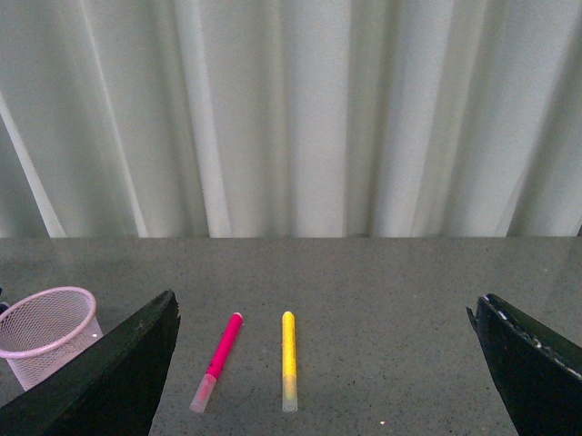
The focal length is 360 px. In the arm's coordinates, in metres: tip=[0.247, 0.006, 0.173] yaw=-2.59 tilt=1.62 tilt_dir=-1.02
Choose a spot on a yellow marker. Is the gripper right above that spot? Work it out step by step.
Yellow marker: at (289, 362)
Spot straight below the gripper: below the picture
Error right in the picture ~ -0.018 m
Error up in the picture ~ 0.204 m
Picture right, in the arm's axes = (cos(yaw), sin(yaw)) = (cos(-2.59), sin(-2.59)) = (-0.852, -0.524)
Picture up, in the arm's axes = (-sin(yaw), cos(yaw)) = (0.524, -0.852)
Move = error right * picture right + error up * picture up = -0.018 * (-0.852, -0.524) + 0.204 * (0.524, -0.852) = (0.122, -0.164) m
New position = tip + move = (0.247, 0.006) + (0.122, -0.164) = (0.369, -0.158) m
Length of the move = sqrt(0.122**2 + (-0.164)**2) = 0.204 m
Lined up (within 0.02 m)? 0.204 >= 0.02, so no
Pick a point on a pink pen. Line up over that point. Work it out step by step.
Pink pen: at (198, 403)
Spot straight below the gripper: below the picture
Error right in the picture ~ -0.109 m
Error up in the picture ~ 0.161 m
Picture right, in the arm's axes = (cos(yaw), sin(yaw)) = (cos(-2.59), sin(-2.59)) = (-0.852, -0.524)
Picture up, in the arm's axes = (-sin(yaw), cos(yaw)) = (0.524, -0.852)
Move = error right * picture right + error up * picture up = -0.109 * (-0.852, -0.524) + 0.161 * (0.524, -0.852) = (0.177, -0.080) m
New position = tip + move = (0.247, 0.006) + (0.177, -0.080) = (0.424, -0.074) m
Length of the move = sqrt(0.177**2 + (-0.080)**2) = 0.194 m
Lined up before moving (within 0.02 m)? 0.194 >= 0.02, so no
